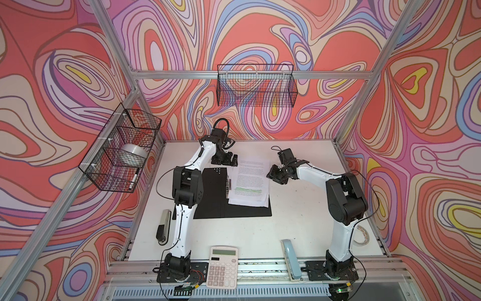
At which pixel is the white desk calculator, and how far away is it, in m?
(223, 260), 0.755 m
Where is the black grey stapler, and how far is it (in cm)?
(162, 234), 79.7 cm
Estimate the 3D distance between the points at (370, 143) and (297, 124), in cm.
41.7
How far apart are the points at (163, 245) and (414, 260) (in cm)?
103.0
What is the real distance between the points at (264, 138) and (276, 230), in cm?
62.8
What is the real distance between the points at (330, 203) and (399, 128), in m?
0.53
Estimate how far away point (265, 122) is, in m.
1.18
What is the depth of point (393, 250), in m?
0.82
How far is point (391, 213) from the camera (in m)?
0.84
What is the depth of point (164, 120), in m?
1.14
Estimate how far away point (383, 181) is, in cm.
86.6
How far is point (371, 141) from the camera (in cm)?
94.9
